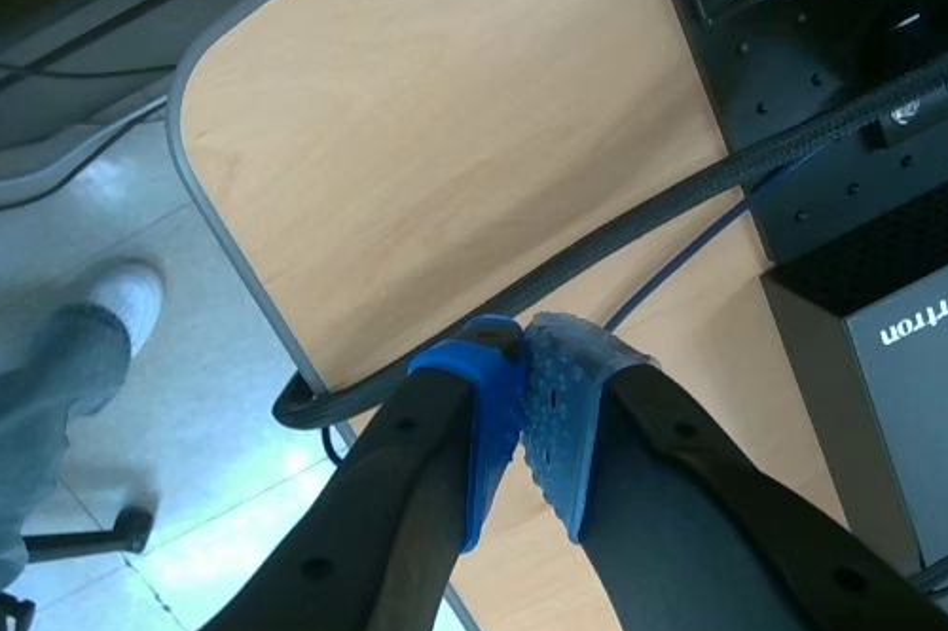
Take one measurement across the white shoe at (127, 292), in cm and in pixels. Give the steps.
Physical span ≈ 10.0 cm
Edges: (108, 269), (154, 325)
Span in the image = √((154 - 108)² + (325 - 269)²) = 72 px
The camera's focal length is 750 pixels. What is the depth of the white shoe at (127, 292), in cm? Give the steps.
Distance from the camera = focal length · physical span / span in the image = 750 · 10.0 / 72 = 104.2 cm
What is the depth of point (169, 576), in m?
1.217
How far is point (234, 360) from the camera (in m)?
1.118
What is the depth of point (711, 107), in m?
0.363
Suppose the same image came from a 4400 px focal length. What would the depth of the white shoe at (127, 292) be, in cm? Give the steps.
Distance from the camera = focal length · physical span / span in the image = 4400 · 10.0 / 72 = 611.1 cm
